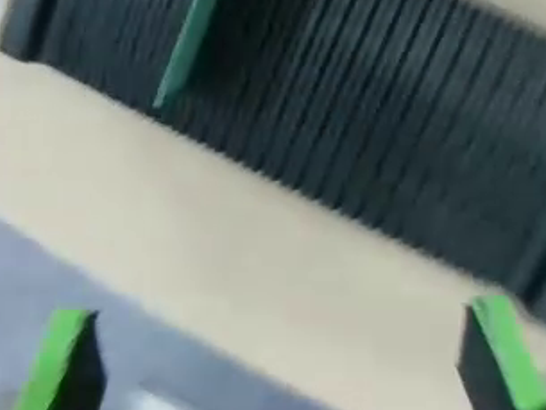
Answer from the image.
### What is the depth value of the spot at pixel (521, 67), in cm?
39.6 cm

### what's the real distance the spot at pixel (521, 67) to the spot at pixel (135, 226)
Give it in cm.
32.8 cm

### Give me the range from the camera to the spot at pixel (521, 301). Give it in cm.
42.5 cm

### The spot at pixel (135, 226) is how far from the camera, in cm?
53.5 cm

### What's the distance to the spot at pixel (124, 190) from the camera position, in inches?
20.8 in

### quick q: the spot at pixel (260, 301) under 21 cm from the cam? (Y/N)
N

